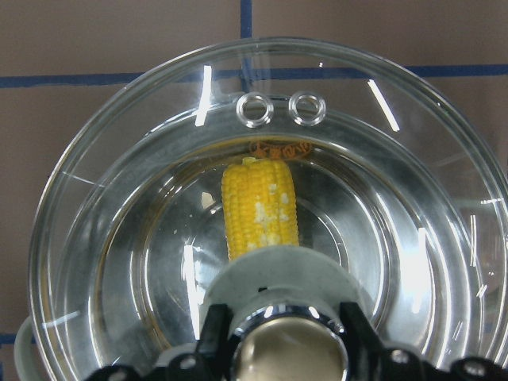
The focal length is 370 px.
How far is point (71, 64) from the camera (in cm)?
33.0
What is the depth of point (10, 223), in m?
0.34
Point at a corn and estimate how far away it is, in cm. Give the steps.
Position in the image: (258, 190)
Opposite edges: (224, 210), (295, 203)
Size in the image = √((295 - 224)² + (210 - 203)²) = 71 px
Actual size ≈ 4.9 cm
Distance = focal length · actual size / size in the image = 370 · 4.9 / 71 = 25.5 cm
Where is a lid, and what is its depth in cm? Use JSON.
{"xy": [401, 186], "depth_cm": 21.6}
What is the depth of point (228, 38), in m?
0.33
